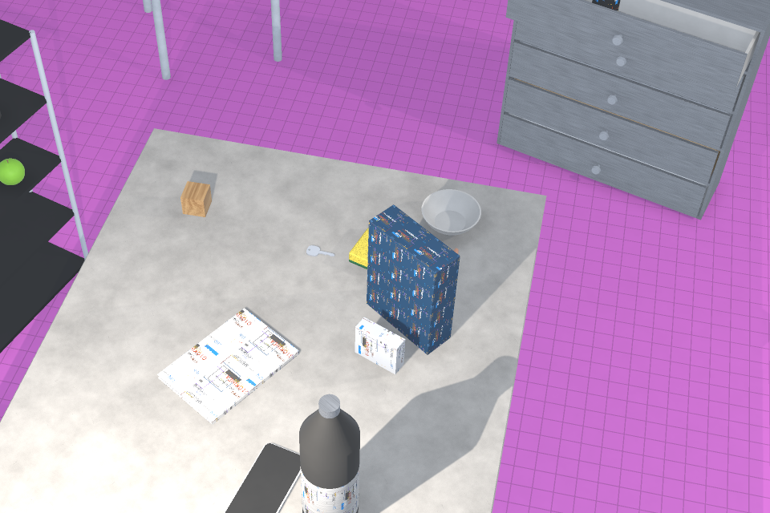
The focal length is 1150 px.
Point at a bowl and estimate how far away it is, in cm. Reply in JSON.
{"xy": [451, 212], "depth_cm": 228.0}
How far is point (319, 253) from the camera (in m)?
2.199
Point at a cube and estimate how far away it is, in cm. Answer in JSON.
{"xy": [196, 199], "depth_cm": 222.4}
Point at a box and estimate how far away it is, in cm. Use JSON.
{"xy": [411, 278], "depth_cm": 194.8}
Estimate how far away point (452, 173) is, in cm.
358.0
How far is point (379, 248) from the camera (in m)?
1.979
